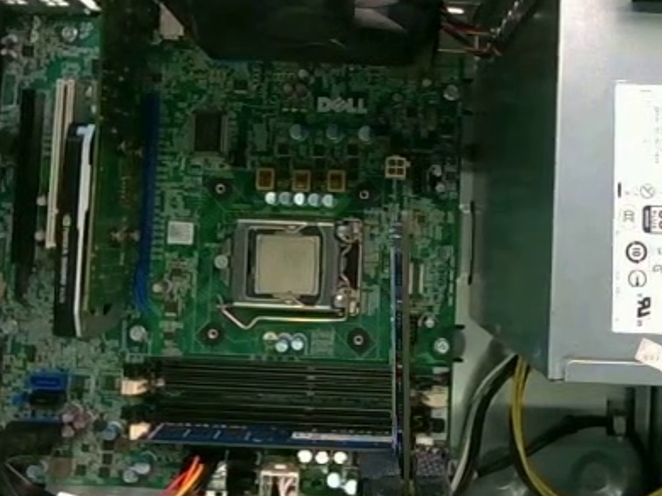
> Please check if the CPU socket's width goes beyond 2 cm. Answer yes or no.
Yes
> Camera distance of the green motherboard? Round it.
35 cm
> how big is the CPU socket lengthwise
Round it.
7 cm
> Camera-to-CPU socket range? Round it.
34 cm
